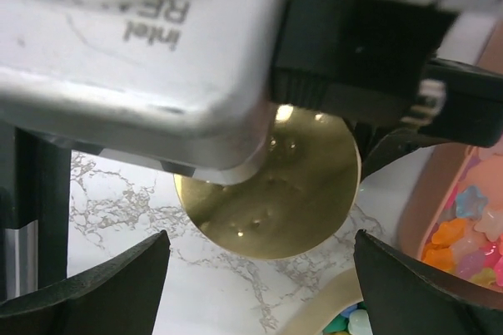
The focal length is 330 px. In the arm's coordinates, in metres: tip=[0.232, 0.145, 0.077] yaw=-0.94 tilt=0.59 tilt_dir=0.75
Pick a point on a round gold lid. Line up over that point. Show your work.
Round gold lid: at (276, 215)
Spot straight below the gripper: (261, 243)
Offset right in the image ~ 0.006 m
Offset up in the image ~ 0.014 m
Image right, in the arm's axes = (cos(yaw), sin(yaw)) = (cos(-0.94), sin(-0.94)) = (0.590, -0.808)
Image up, in the arm's axes = (-sin(yaw), cos(yaw)) = (0.808, 0.590)
Move = offset right * image right + offset up * image up = 0.006 * (0.590, -0.808) + 0.014 * (0.808, 0.590) = (0.015, 0.003) m
Target = tip + move = (0.232, 0.145) + (0.015, 0.003) = (0.247, 0.148) m
Distance to move = sqrt(0.015**2 + 0.003**2) = 0.015 m
Lined up already (within 0.02 m)? 0.015 < 0.02, so yes
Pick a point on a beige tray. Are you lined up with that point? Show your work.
Beige tray: at (341, 294)
Spot straight below the gripper: (261, 243)
Offset right in the image ~ 0.045 m
Offset up in the image ~ -0.049 m
Image right, in the arm's axes = (cos(yaw), sin(yaw)) = (cos(-0.94), sin(-0.94)) = (0.590, -0.808)
Image up, in the arm's axes = (-sin(yaw), cos(yaw)) = (0.808, 0.590)
Move = offset right * image right + offset up * image up = 0.045 * (0.590, -0.808) + (-0.049) * (0.808, 0.590) = (-0.013, -0.065) m
Target = tip + move = (0.232, 0.145) + (-0.013, -0.065) = (0.219, 0.080) m
Distance to move = sqrt((-0.013)**2 + (-0.065)**2) = 0.066 m
Lined up (within 0.02 m)? 0.066 >= 0.02, so no
